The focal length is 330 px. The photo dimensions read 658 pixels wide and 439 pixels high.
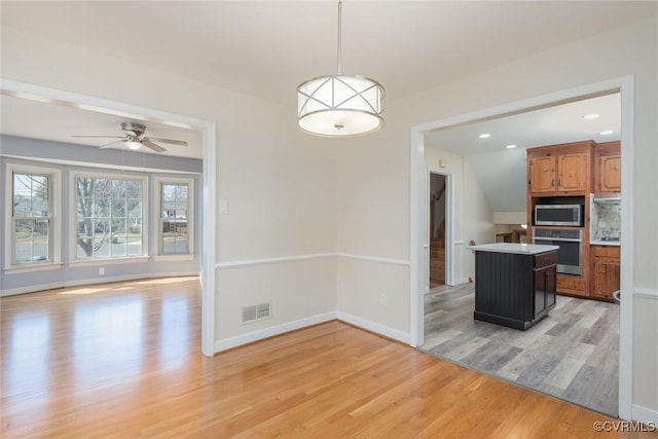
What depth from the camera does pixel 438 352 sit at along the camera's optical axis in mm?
3150

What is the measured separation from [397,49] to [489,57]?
2.43 feet

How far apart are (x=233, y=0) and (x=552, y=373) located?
3.56 metres

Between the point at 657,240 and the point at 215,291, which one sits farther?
the point at 215,291

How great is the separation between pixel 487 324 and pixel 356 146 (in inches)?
104

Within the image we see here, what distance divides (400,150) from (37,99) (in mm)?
2984

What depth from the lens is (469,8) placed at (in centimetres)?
192

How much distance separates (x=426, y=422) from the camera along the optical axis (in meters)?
2.08

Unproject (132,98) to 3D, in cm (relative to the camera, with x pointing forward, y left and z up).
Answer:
(263, 157, 97)

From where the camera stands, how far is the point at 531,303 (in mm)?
3703

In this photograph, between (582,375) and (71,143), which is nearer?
(582,375)

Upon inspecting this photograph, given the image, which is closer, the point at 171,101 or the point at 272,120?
the point at 171,101

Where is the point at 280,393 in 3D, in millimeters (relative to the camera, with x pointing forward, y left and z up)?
(2416, 357, -1272)

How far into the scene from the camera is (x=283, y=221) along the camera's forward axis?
3645 millimetres

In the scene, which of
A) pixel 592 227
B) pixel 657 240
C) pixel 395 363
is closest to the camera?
pixel 657 240

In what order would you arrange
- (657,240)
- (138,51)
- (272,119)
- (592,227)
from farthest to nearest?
(592,227) > (272,119) > (138,51) > (657,240)

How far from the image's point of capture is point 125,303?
491cm

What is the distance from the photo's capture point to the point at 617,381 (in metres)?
2.56

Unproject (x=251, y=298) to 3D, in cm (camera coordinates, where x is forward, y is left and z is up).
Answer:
(339, 80, -81)

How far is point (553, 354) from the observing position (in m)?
3.11

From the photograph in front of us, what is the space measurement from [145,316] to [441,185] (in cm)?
591

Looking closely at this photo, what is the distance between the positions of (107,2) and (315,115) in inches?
56.2

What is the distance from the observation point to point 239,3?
6.19 ft
